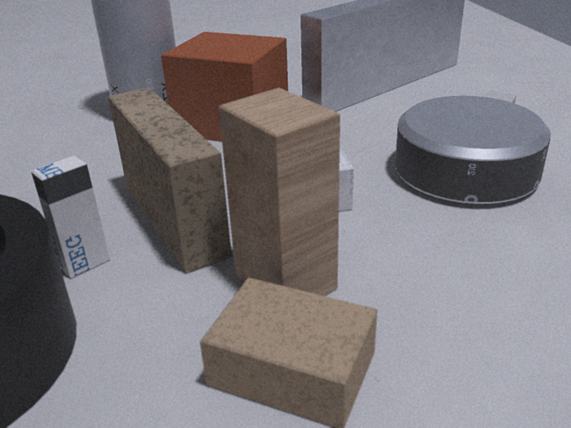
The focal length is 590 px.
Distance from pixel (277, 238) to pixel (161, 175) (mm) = 70
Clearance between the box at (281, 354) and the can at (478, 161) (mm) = 122
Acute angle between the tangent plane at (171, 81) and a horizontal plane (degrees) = 90
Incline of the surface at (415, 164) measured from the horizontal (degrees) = 90
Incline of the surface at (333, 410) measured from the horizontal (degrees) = 90
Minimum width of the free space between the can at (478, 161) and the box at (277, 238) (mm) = 90
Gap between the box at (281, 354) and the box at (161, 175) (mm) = 46
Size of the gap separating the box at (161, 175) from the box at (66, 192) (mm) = 28
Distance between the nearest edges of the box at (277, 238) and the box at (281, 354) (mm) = 6
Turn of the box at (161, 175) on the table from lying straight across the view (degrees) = 61
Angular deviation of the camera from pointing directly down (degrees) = 58
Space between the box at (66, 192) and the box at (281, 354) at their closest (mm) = 87
